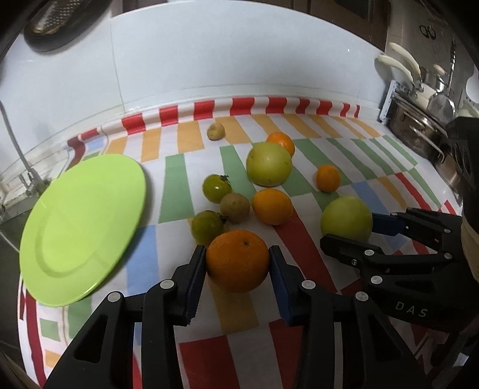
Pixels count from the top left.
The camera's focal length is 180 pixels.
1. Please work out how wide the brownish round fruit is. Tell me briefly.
Somewhere near 2.7 cm.
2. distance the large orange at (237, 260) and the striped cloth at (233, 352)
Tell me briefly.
7.3 cm or so.
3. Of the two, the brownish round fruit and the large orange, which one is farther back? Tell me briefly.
The brownish round fruit is deeper.
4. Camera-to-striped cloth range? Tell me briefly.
It's about 9.8 cm away.
